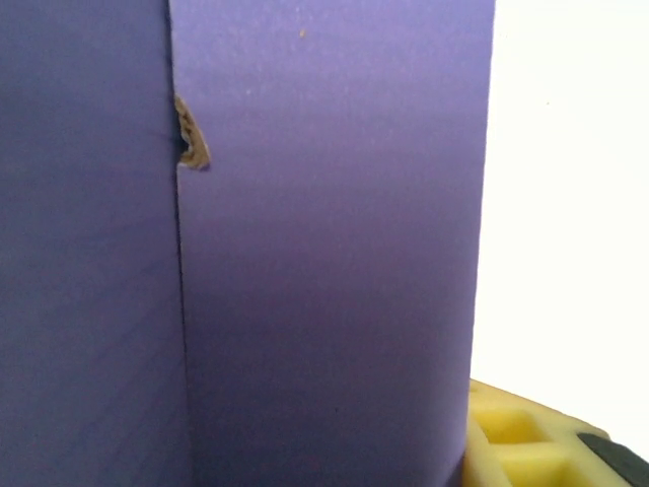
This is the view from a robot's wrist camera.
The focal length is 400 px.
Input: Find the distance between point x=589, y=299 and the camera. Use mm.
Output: Looks like 192 millimetres.
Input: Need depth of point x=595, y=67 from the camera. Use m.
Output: Looks like 0.210 metres.
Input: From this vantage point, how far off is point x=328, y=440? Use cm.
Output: Around 5.9 centimetres.
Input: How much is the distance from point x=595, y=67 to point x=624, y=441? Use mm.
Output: Looks like 186 millimetres.
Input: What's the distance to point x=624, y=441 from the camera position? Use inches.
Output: About 7.0 inches.
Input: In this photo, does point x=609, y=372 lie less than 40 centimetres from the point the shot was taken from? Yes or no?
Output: yes
